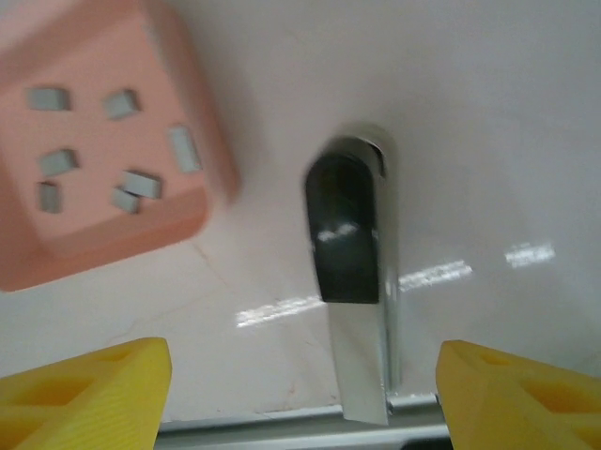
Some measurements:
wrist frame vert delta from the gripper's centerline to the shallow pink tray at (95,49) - 6.8 cm up
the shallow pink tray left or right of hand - left
